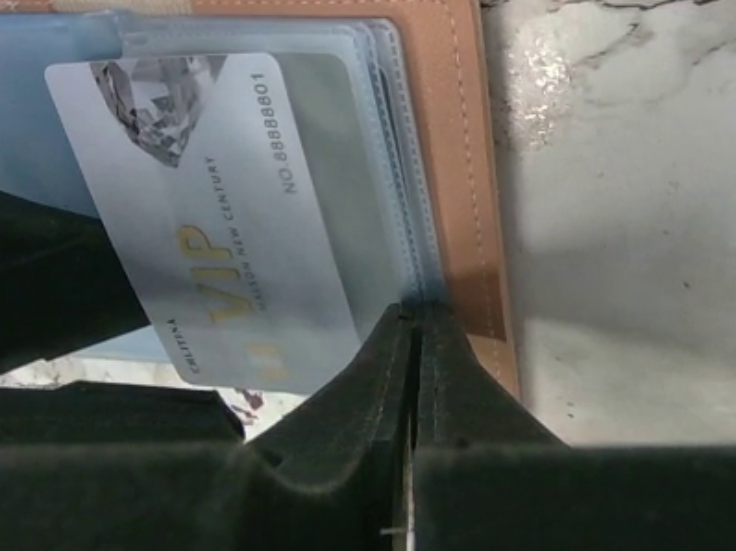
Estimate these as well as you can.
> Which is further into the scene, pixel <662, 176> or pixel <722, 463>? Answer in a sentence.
That would be pixel <662, 176>.
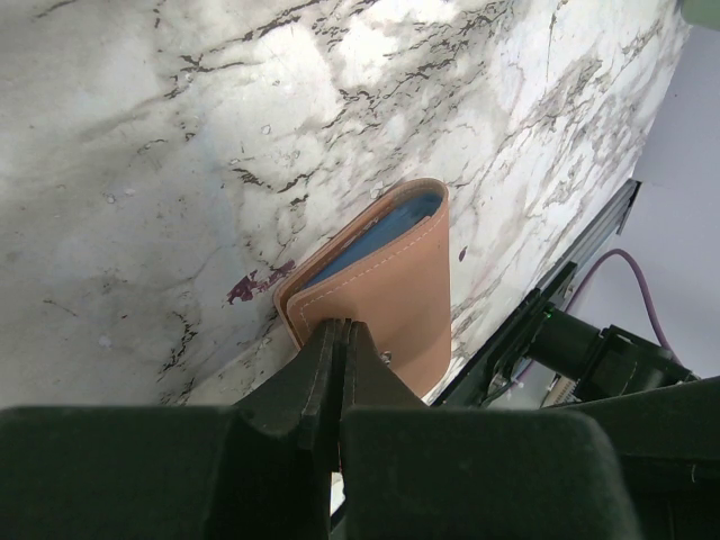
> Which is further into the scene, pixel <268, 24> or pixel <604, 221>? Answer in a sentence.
That would be pixel <604, 221>.
